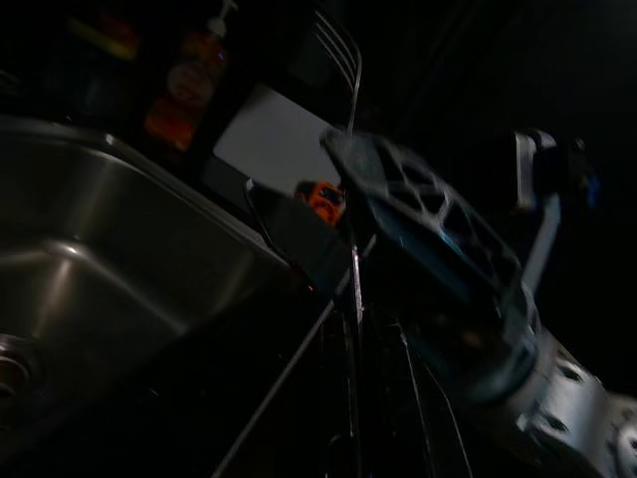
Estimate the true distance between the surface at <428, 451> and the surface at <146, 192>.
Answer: Around 57.5 cm, point to point.
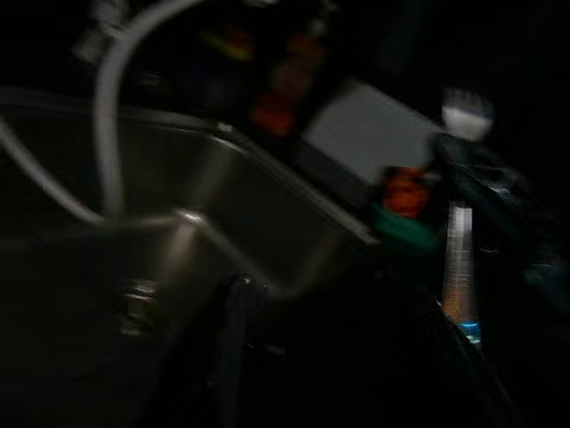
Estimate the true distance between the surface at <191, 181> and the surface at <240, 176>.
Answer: Around 9.2 cm, point to point.
